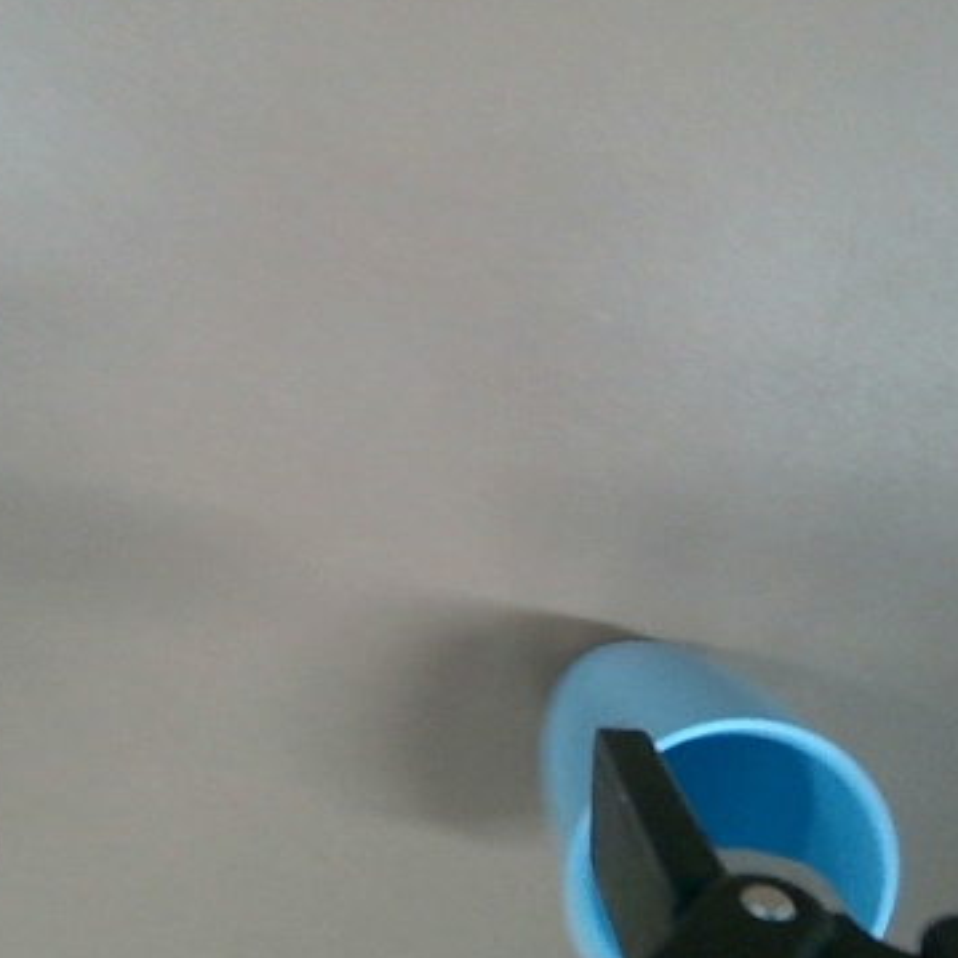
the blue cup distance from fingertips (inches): 7.3
